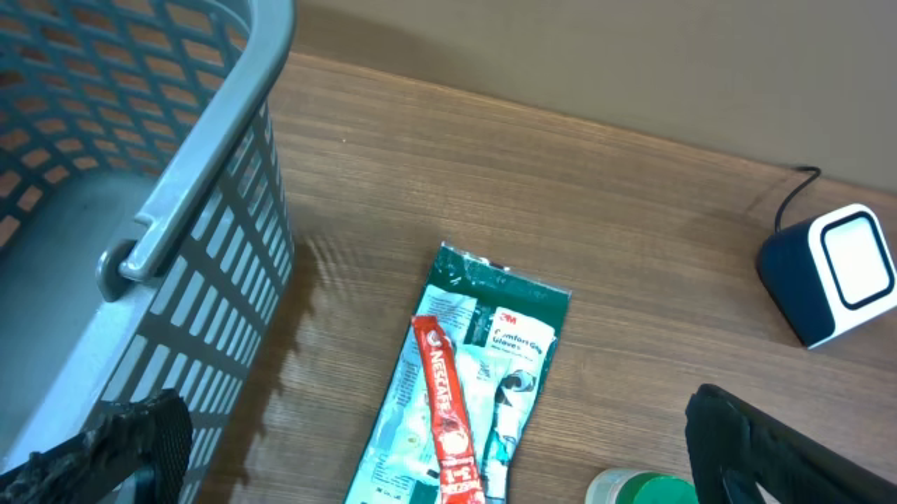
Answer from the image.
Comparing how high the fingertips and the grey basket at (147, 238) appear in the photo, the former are lower.
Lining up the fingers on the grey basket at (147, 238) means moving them 4.1 inches left and 0.3 inches up.
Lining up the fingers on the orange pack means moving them 0.3 inches right and 9.1 inches down.
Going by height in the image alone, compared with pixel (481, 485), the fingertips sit higher.
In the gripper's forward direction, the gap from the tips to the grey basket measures 2.8 inches.
